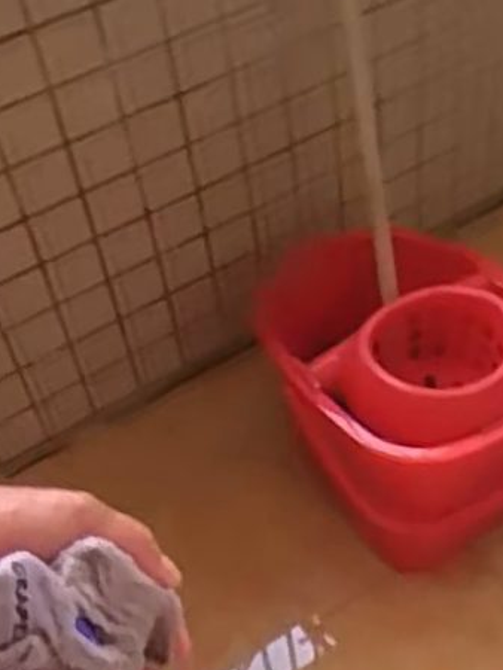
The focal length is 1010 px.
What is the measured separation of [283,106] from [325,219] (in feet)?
0.62

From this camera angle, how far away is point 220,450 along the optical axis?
4.867 feet

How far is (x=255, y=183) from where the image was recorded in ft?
4.64

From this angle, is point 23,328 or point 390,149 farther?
point 390,149

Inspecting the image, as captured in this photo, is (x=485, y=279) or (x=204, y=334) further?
(x=204, y=334)

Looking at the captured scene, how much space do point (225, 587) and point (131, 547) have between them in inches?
37.43

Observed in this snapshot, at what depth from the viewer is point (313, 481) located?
4.687 ft

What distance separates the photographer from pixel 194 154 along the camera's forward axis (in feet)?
4.40

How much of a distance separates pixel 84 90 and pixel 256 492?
604mm

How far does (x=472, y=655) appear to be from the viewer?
1270 millimetres

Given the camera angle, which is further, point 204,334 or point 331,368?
point 204,334

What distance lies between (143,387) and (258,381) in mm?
170

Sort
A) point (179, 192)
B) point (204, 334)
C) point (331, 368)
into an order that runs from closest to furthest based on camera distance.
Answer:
point (331, 368) → point (179, 192) → point (204, 334)

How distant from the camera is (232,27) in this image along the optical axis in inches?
49.50

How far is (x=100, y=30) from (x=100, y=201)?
0.23 meters

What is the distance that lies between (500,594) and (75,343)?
2.182ft

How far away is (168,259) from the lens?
1412mm

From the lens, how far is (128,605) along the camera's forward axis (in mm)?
437

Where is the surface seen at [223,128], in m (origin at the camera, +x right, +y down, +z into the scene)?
(-0.036, -0.273, 1.339)

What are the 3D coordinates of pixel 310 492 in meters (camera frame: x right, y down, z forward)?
(0.083, 0.220, 1.429)

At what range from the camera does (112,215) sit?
4.363ft

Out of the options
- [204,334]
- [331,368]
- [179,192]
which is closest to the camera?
[331,368]

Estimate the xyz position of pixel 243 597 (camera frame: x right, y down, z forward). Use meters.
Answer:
(-0.011, 0.350, 1.363)
